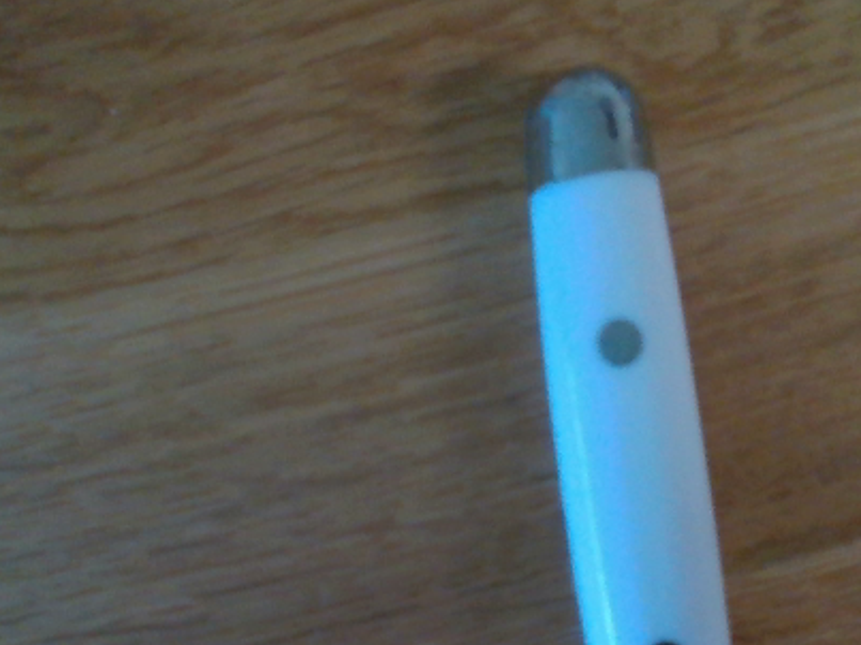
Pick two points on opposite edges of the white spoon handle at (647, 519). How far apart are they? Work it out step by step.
Physical size ≈ 1.5 cm
Endpoints: (567, 531), (711, 510)
Size in the image = √((711 - 567)² + (531 - 510)²) = 146 px
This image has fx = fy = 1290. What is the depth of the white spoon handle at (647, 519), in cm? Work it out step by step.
Depth = focal length · physical size / size in the image = 1290 · 1.5 / 146 = 13.3 cm
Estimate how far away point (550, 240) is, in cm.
14.5
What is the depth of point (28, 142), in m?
0.161
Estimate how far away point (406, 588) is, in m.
0.151
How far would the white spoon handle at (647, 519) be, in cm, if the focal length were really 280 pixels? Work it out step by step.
Depth = focal length · physical size / size in the image = 280 · 1.5 / 146 = 2.9 cm
